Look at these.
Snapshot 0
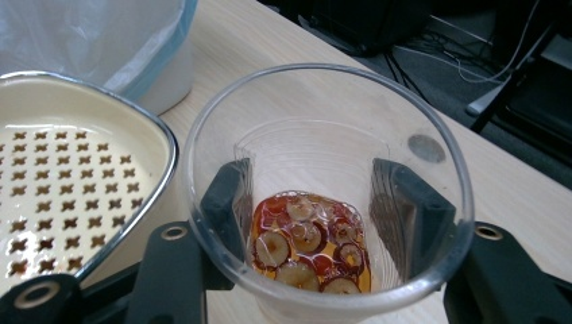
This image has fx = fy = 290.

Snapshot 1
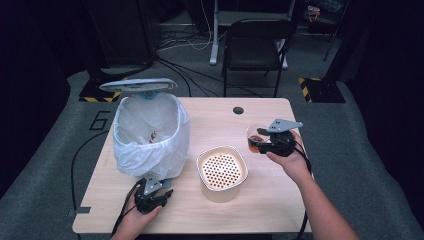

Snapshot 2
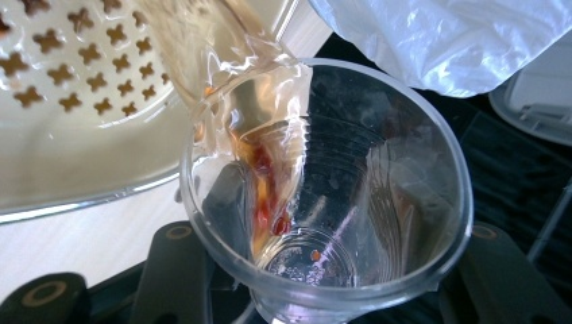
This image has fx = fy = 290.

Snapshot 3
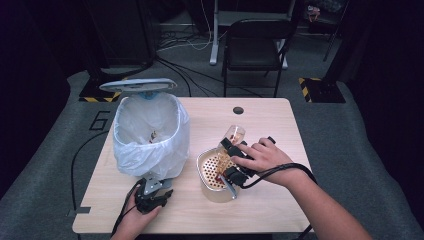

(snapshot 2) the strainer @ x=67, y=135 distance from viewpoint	4.2 inches
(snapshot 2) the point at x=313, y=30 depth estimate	19.2 inches
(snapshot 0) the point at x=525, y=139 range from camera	34.7 inches
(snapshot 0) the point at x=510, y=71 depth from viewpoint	67.2 inches
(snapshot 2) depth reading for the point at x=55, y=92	3.7 inches
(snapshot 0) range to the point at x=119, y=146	7.1 inches
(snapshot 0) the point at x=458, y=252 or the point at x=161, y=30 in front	the point at x=458, y=252
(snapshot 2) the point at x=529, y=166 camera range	60.7 inches
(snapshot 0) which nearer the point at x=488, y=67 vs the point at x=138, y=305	the point at x=138, y=305
